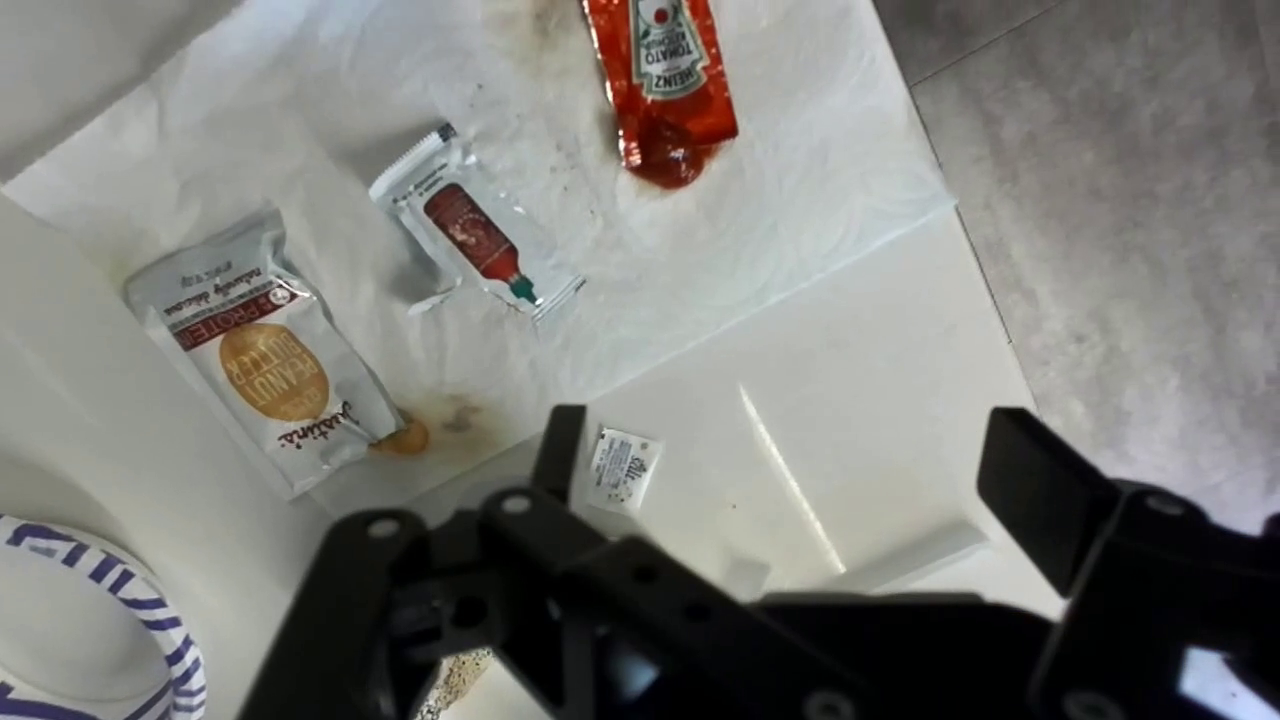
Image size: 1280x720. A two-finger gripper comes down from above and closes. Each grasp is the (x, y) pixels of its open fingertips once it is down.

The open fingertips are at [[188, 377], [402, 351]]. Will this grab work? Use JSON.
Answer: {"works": false, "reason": "slips"}

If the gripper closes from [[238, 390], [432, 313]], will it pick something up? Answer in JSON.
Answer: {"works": false, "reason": "finger_hits_object"}

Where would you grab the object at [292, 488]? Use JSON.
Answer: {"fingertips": [[163, 371], [354, 291]]}

